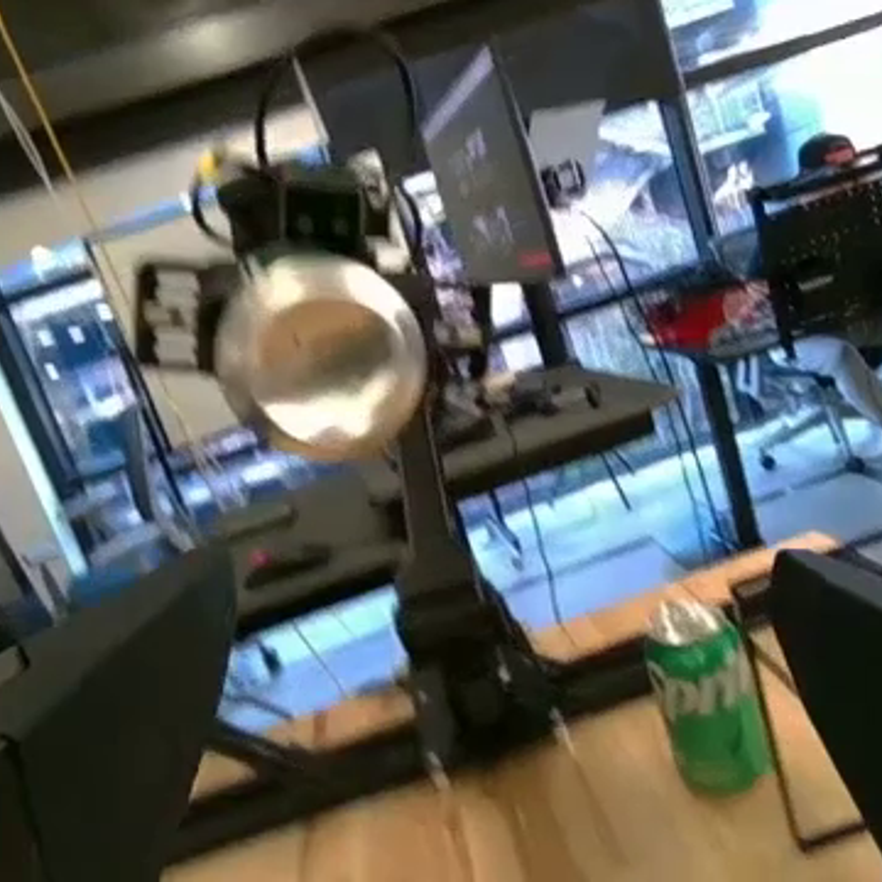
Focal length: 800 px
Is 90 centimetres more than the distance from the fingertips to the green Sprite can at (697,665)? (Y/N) Y.
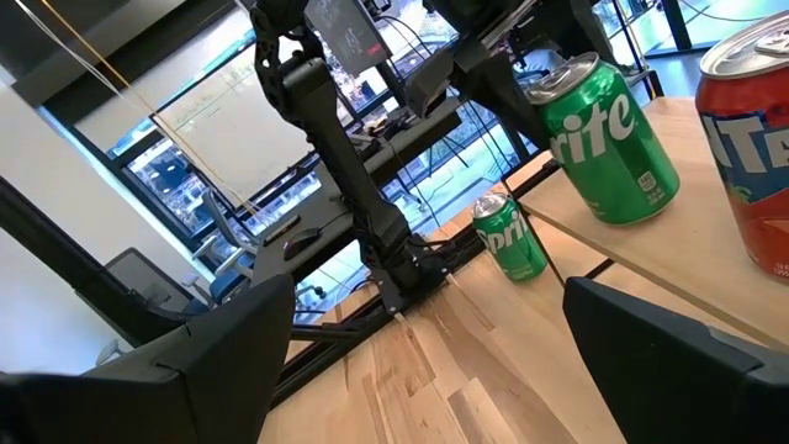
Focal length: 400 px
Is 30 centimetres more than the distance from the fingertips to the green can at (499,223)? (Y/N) N.
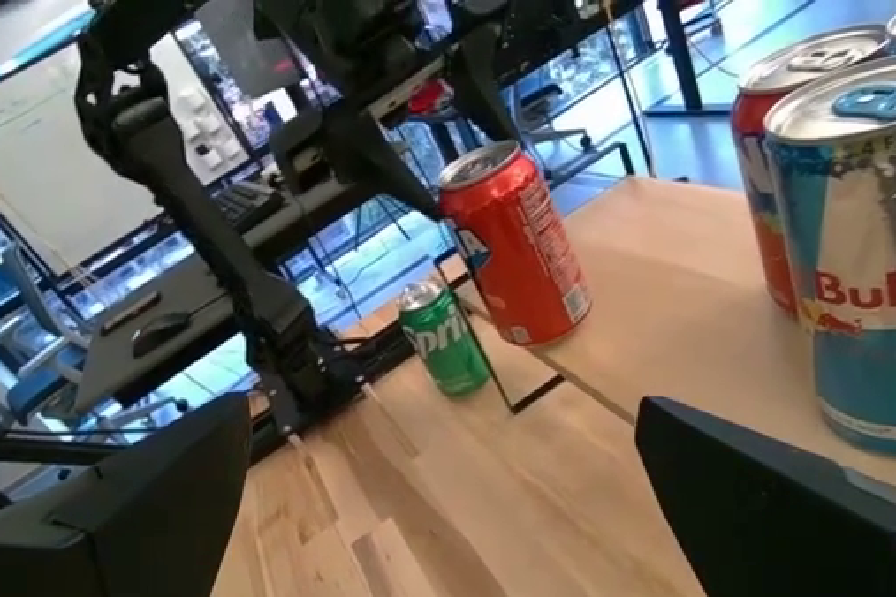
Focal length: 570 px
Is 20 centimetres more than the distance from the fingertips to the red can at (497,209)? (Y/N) N.
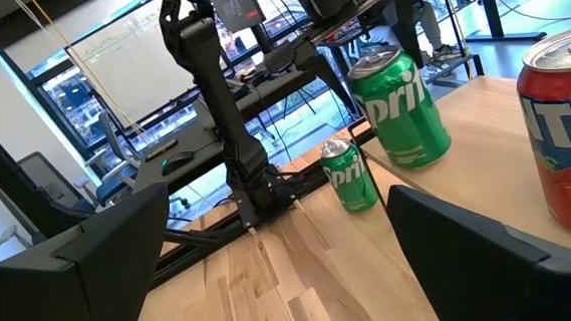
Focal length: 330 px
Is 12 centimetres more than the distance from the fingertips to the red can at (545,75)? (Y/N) N.
